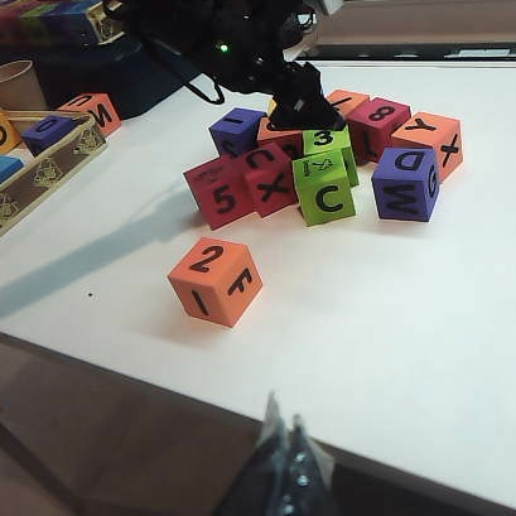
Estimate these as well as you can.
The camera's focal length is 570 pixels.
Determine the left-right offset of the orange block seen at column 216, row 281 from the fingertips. Left: 9.7 centimetres
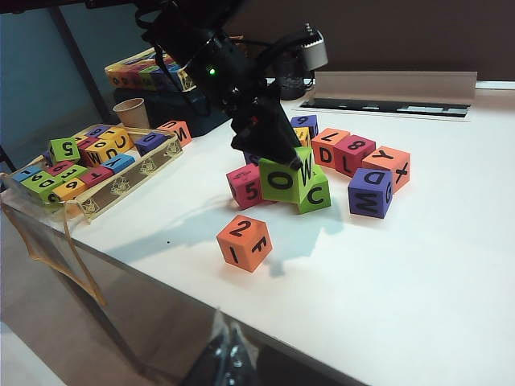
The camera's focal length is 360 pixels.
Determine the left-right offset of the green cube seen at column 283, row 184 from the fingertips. Right: 2.7 centimetres
